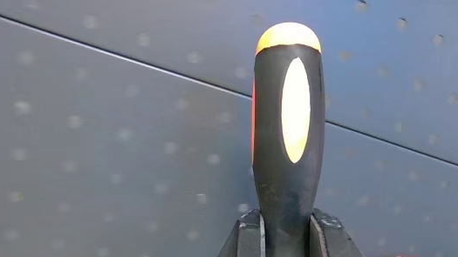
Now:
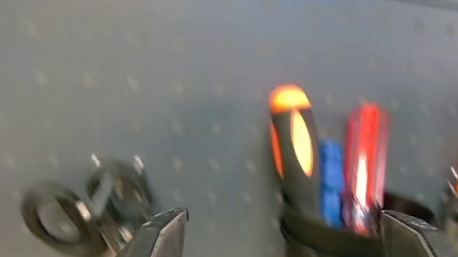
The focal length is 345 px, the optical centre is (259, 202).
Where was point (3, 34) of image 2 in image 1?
[98, 143]
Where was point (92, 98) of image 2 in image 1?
[160, 209]
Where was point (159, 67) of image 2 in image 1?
[230, 193]
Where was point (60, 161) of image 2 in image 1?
out of view
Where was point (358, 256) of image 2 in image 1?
out of view
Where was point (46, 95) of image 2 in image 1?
[118, 199]
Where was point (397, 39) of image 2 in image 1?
[454, 203]
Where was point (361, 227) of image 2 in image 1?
out of view
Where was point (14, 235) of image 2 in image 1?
out of view
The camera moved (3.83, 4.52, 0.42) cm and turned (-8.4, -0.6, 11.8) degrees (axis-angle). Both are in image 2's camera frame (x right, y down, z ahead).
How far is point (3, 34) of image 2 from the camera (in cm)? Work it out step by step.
In image 1: (98, 143)
Lens distortion: small
Corrected for the turn = (98, 143) rotated by (8.4, 0.6, -11.8) degrees = (84, 125)
Disparity in y = 125 - 34 = 91 px
Pixels from centre = 125 - 202 = -77 px
Depth = (focal length · move down - pixels from centre · move ahead) / disparity = (345 · 4.52 - (-77) · 0.42) / 91 = (1559.4 - (-32.34)) / 91 = 1591.74 / 91 = 17.5 cm
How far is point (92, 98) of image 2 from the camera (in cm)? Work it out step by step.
In image 1: (160, 209)
Lens distortion: small
Corrected for the turn = (160, 209) rotated by (8.4, 0.6, -11.8) degrees = (162, 178)
Disparity in y = 178 - 98 = 80 px
Pixels from centre = 178 - 202 = -24 px
Depth = (focal length · move down - pixels from centre · move ahead) / disparity = (345 · 4.52 - (-24) · 0.42) / 80 = (1559.4 - (-10.08)) / 80 = 1569.48 / 80 = 19.6 cm
